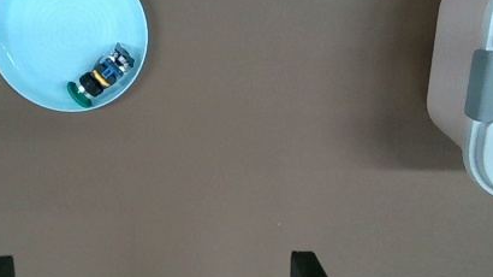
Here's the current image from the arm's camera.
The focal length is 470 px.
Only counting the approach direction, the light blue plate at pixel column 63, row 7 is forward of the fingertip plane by 39.0cm.
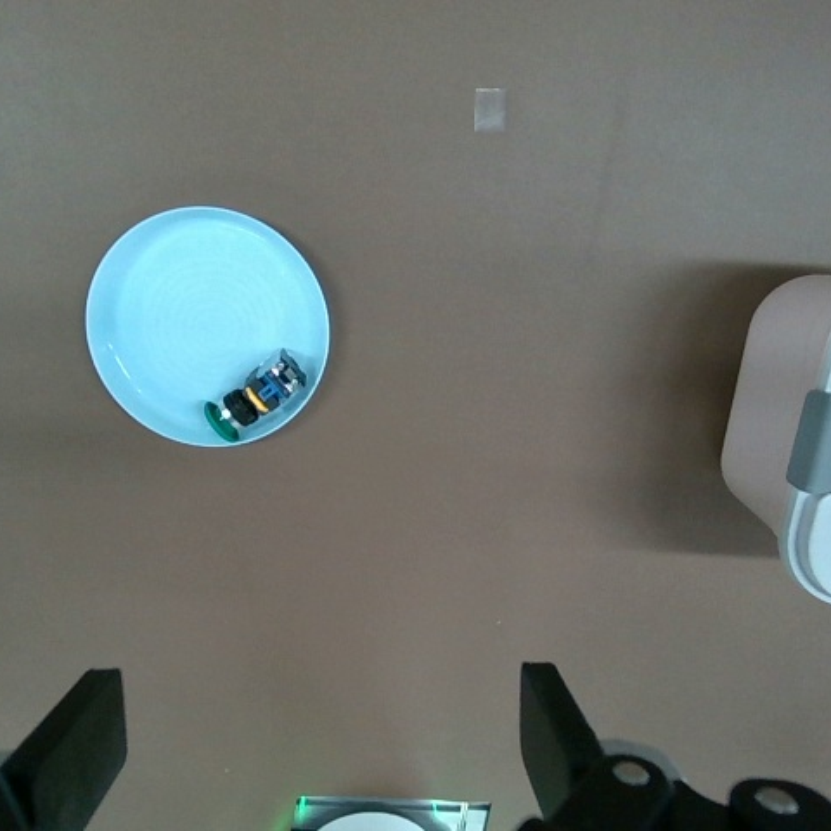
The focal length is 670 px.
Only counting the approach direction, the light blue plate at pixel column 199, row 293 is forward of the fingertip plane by 37.2cm.
